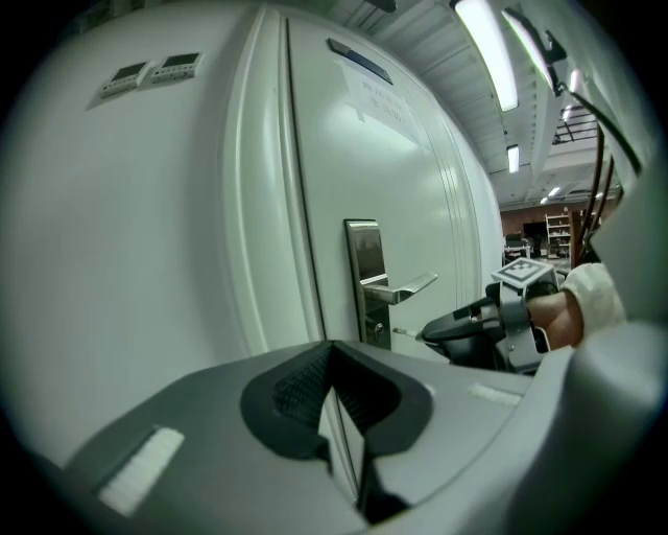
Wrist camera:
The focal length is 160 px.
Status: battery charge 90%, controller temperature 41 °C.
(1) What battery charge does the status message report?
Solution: The reported battery charge is 90%.
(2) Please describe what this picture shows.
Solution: The picture is a wide-angle view past a gripper's jaws towards a pale door with a metal handle and lock plate, while a second gripper, with a person's hand beside it, holds a thin object near the lock.
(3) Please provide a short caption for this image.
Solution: Grippers in front of a pale door
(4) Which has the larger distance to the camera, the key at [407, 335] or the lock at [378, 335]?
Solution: The key
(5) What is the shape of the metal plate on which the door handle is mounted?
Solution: The plate is a tall, narrow rectangle.
